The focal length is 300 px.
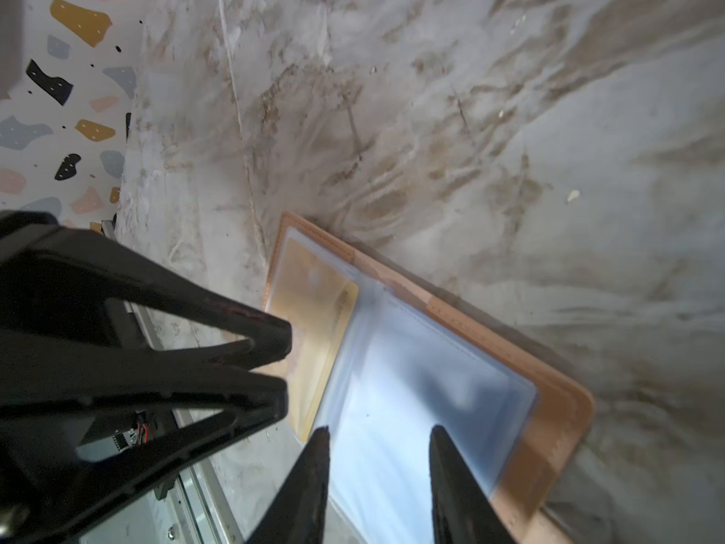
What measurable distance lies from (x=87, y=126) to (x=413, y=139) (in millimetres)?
542

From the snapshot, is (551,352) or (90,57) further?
(90,57)

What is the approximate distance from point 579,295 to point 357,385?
0.097 metres

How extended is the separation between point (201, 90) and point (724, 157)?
32.6 cm

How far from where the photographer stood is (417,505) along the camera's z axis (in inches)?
4.76

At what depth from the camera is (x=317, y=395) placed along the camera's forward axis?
16.3cm

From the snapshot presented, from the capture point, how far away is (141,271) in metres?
0.098

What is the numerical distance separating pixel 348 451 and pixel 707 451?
0.125 meters

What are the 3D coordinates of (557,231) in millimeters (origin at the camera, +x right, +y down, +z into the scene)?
(61, -12, 91)

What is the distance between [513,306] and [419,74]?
0.095 metres

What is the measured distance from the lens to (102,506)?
85mm

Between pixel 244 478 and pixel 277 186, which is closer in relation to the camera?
pixel 277 186

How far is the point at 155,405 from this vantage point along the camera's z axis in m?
0.078

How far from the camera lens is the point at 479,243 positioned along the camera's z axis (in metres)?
0.108

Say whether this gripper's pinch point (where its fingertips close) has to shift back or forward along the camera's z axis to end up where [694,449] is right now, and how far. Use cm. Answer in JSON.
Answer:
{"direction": "back", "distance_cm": 2.4}

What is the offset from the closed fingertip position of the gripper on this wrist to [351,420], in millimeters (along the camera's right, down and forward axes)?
(-11, 16, 51)

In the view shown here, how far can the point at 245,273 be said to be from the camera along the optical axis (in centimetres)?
21.8

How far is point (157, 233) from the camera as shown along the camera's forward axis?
1.127 feet

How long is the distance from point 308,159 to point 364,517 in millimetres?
171

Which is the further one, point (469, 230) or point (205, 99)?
point (205, 99)

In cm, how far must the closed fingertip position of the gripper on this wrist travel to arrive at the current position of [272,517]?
4.0

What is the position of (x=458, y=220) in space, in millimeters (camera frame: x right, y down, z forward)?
(37, -18, 113)

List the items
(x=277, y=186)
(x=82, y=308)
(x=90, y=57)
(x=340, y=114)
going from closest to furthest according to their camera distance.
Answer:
1. (x=82, y=308)
2. (x=340, y=114)
3. (x=277, y=186)
4. (x=90, y=57)

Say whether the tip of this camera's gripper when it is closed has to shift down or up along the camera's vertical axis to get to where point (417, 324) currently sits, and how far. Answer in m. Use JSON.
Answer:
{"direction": "up", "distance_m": 0.030}

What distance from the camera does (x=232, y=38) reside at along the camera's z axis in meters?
0.234

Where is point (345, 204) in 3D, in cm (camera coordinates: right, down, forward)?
(-0.8, -3.1, 15.3)

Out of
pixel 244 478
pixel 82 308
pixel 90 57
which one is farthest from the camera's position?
pixel 90 57
